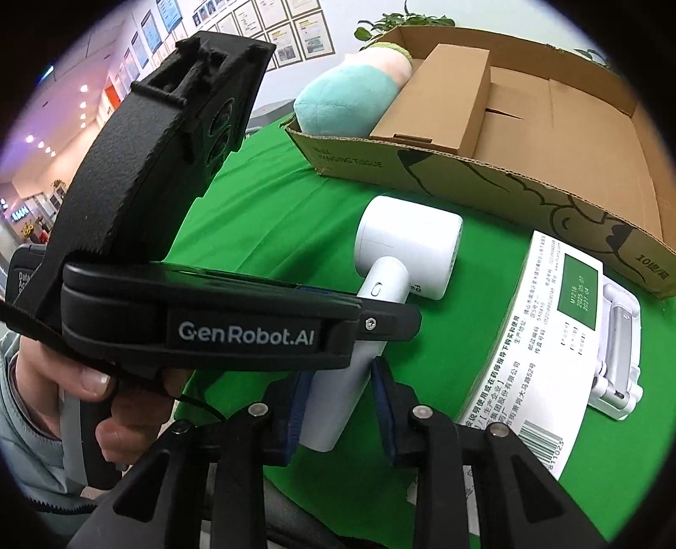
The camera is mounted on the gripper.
the spot at (263, 444) depth	6 cm.
the spot at (403, 186) camera depth	22 cm.
the spot at (326, 339) depth (from camera)	8 cm.
range to the spot at (451, 438)	6 cm.
lens-to-spot at (394, 447) distance	6 cm.
the spot at (364, 96) distance from viewpoint	18 cm.
